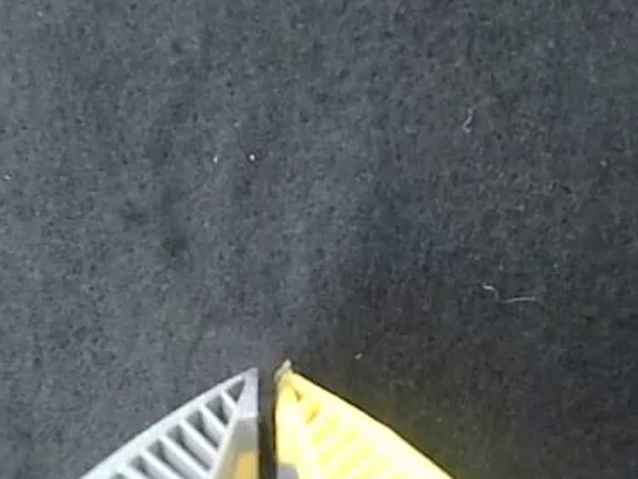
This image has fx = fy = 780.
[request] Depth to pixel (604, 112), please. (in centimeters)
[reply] By my estimate, pixel (604, 112) is 13.8 centimetres from the camera.
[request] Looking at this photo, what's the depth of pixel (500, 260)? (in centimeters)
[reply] The distance between the lens and pixel (500, 260) is 13.8 centimetres.
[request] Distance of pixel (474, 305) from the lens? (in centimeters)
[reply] The range from the camera to pixel (474, 305) is 13.7 centimetres.
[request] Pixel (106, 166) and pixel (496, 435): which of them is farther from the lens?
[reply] Between pixel (106, 166) and pixel (496, 435), the one lying at greater depth is pixel (106, 166).
